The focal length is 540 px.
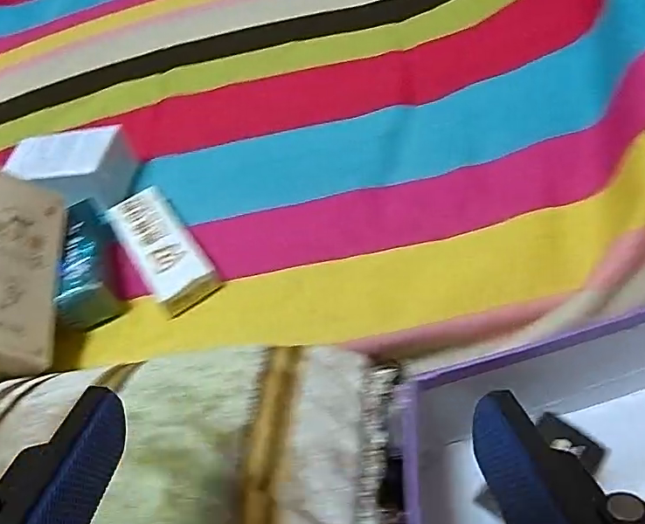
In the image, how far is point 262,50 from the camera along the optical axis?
0.397m

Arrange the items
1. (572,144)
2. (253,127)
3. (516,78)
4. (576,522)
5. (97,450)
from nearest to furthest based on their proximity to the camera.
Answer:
(576,522) → (97,450) → (572,144) → (516,78) → (253,127)

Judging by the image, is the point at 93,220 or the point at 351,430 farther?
the point at 93,220

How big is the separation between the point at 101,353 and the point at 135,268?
5.2 centimetres

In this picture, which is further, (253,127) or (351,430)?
(253,127)

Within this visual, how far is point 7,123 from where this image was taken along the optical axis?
40.5cm

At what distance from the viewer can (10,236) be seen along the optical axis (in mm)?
230

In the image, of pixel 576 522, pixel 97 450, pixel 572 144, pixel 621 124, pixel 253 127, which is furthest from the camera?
pixel 253 127

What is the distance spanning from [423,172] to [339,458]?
0.168 meters

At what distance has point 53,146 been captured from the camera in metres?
0.305

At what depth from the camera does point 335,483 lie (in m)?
0.172

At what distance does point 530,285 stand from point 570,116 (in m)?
0.109

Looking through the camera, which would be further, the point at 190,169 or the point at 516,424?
the point at 190,169

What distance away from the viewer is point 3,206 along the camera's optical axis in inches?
9.08

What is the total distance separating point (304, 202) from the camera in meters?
0.292

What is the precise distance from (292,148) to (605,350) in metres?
0.209

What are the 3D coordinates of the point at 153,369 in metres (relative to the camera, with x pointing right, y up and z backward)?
(-0.067, -0.043, -0.206)

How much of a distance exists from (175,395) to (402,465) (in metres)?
0.091

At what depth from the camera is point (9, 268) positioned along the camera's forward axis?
8.81 inches

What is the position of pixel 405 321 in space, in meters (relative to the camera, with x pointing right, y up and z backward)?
(0.037, -0.027, -0.241)

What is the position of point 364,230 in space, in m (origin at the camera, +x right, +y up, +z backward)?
(0.021, 0.016, -0.274)

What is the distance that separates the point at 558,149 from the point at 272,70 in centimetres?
21.1

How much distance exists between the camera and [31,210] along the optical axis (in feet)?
0.800
